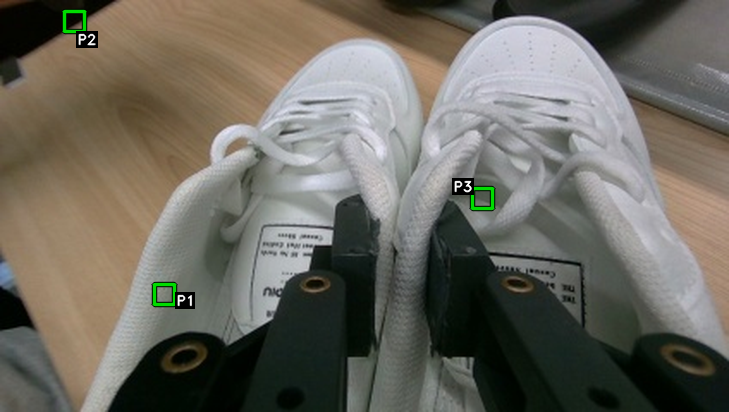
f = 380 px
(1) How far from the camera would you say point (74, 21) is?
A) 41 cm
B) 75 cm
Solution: A) 41 cm
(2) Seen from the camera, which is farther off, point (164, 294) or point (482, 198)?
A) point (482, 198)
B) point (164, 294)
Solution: A) point (482, 198)
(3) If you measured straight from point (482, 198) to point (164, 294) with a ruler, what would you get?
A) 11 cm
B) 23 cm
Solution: A) 11 cm
